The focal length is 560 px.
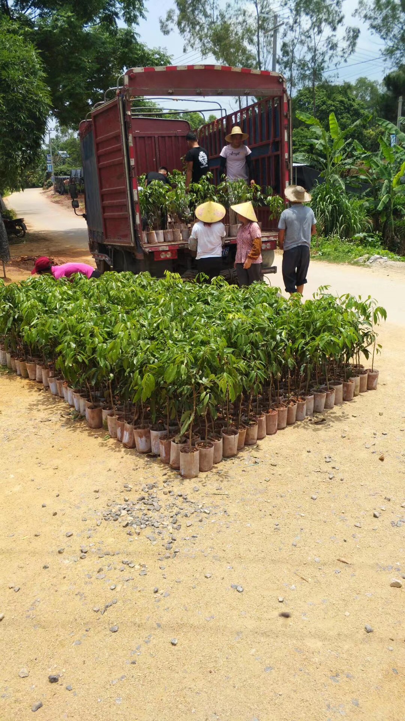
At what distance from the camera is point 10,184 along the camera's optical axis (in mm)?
14602

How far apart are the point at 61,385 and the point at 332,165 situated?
12.6 m

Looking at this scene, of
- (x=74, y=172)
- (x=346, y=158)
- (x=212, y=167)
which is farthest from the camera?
(x=74, y=172)

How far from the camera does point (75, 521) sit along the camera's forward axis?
3.24m

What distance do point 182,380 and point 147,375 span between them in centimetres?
23

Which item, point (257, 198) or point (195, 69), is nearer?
point (195, 69)

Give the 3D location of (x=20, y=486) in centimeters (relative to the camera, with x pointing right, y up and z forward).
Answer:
(-119, -82, 364)

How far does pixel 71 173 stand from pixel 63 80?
20673 mm

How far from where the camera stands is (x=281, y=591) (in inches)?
104

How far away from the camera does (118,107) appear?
658cm

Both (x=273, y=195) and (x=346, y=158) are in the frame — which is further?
(x=346, y=158)

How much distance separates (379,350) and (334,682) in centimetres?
417

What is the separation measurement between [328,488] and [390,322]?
4108 mm

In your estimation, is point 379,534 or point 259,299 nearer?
point 379,534

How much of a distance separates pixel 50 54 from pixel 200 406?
13785 mm

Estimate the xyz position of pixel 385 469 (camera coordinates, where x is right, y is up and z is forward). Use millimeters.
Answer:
(1210, -722, 3691)

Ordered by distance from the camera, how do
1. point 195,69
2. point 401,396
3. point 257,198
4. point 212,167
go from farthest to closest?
point 212,167 → point 257,198 → point 195,69 → point 401,396

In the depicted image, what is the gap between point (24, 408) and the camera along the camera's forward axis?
4.93m

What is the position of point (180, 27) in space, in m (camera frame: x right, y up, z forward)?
(-1.29, 19.96, 33.56)

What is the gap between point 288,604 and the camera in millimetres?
2561

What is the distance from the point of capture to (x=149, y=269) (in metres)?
7.23

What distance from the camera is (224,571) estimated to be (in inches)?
110

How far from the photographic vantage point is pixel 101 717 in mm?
2061
